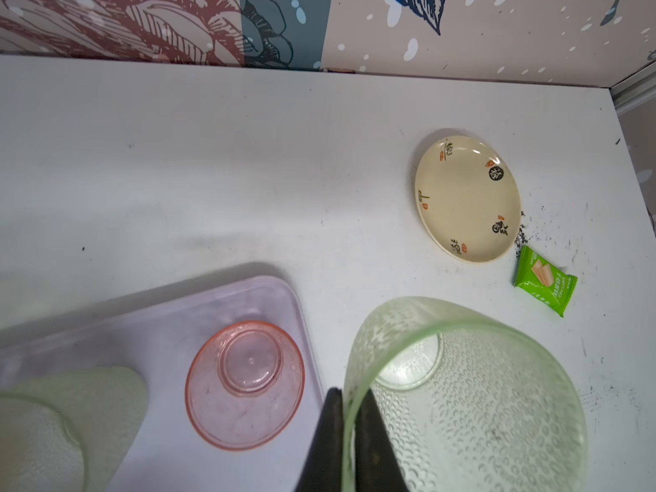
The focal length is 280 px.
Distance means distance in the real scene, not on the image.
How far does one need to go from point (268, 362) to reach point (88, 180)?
0.715 feet

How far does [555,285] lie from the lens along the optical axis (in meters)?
0.34

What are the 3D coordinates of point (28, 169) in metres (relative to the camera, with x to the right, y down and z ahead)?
(-0.250, -0.061, 0.257)

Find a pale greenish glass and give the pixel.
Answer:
(471,407)

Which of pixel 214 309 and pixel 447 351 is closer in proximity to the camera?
pixel 447 351

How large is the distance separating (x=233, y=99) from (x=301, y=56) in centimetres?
9.7

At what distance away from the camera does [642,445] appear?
353mm

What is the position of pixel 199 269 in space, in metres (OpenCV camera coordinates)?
(-0.117, 0.020, 0.272)

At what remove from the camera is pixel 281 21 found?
29.0 centimetres

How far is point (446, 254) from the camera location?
13.10 inches

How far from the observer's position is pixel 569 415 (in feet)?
0.28

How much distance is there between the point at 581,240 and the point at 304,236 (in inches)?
15.68

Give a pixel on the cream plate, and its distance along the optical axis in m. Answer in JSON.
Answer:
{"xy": [467, 198], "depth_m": 0.349}

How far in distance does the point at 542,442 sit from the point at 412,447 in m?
0.05

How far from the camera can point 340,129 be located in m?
0.33

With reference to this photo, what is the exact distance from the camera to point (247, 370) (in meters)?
0.27

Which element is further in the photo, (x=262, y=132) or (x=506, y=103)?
(x=506, y=103)

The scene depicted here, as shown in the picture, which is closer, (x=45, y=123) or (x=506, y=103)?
(x=45, y=123)

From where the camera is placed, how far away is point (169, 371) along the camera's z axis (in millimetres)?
253
